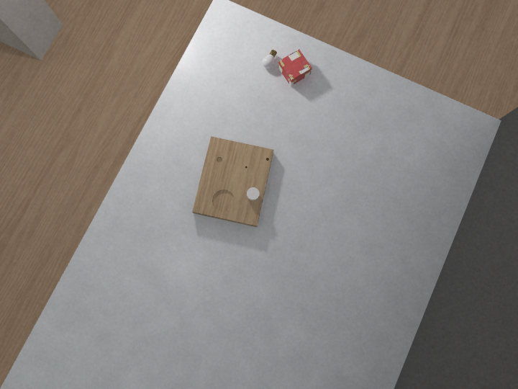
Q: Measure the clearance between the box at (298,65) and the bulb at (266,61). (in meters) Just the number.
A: 0.013
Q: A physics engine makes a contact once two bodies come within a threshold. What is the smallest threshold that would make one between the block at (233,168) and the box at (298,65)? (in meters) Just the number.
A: 0.186
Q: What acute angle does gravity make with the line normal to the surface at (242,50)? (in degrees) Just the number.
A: 0
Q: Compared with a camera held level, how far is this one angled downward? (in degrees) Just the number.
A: 80
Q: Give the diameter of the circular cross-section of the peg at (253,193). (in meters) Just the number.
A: 0.031
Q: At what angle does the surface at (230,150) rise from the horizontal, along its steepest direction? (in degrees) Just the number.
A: 0
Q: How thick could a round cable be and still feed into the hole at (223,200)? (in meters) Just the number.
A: 0.055
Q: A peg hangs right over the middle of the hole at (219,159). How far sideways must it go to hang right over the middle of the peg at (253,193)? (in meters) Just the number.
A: 0.122
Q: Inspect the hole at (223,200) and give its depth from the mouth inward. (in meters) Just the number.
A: 0.004
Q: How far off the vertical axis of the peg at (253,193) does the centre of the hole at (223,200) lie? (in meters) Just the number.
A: 0.074
